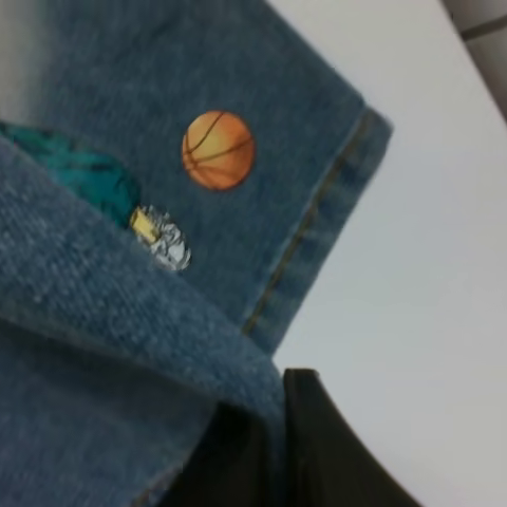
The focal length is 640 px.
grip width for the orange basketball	1.1in.
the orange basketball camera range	9.5in.
